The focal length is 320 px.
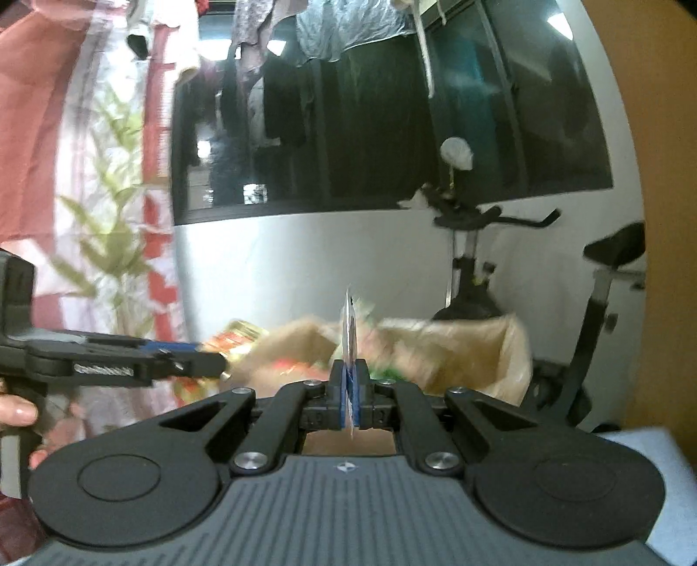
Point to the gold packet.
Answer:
(238, 335)

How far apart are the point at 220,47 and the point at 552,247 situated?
1.823m

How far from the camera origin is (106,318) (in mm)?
626

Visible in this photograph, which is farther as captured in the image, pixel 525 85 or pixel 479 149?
pixel 479 149

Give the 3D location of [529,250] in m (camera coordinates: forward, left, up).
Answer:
(1.192, -0.758, 0.153)

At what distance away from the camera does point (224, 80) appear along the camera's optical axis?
50.69 inches

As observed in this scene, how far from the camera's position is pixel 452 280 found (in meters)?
1.625

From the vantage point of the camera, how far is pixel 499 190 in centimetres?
144.5

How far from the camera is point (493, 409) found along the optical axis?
75mm

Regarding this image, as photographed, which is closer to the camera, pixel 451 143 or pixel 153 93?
pixel 153 93

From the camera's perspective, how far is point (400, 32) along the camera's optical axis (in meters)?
0.886

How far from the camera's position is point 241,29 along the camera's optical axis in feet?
2.940

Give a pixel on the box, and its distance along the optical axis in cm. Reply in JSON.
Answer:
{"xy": [492, 344], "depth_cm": 35.1}

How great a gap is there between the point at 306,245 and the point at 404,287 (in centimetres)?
51.5

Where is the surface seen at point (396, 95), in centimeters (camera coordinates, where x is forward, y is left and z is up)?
(163.0, -29.0, 110.7)

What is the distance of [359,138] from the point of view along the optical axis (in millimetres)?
1560

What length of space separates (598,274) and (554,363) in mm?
354

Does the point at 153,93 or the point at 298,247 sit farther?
the point at 298,247

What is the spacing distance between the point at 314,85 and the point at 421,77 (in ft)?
2.390
